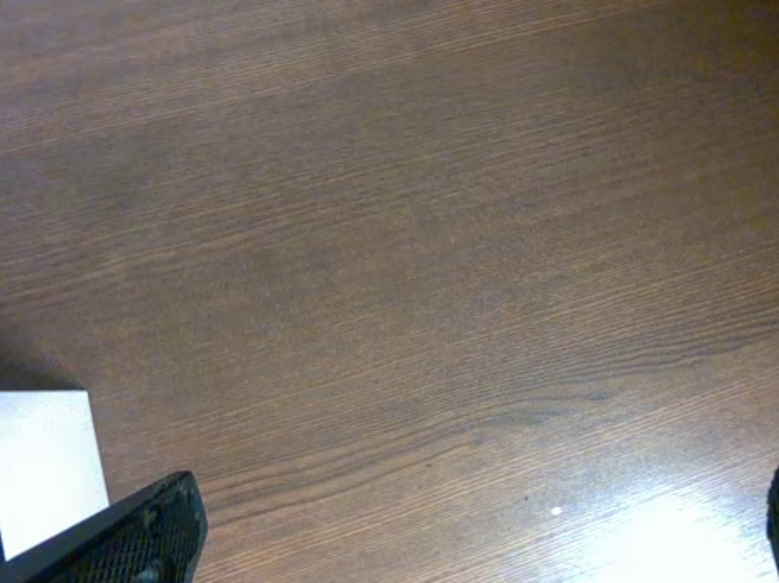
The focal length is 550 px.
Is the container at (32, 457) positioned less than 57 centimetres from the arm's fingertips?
yes
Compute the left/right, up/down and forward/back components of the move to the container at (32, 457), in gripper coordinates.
left: 21.8 centimetres, then down: 11.2 centimetres, then forward: 14.2 centimetres
